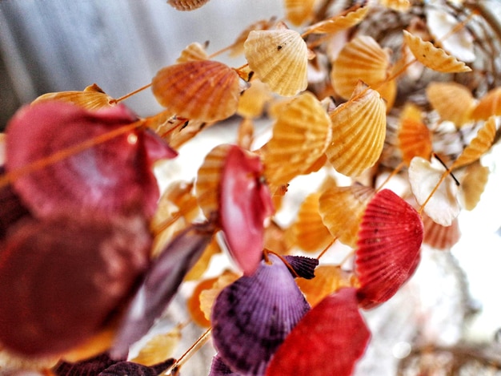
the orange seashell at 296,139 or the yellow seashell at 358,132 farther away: yellow seashell
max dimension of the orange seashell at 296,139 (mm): 28
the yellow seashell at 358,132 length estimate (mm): 30
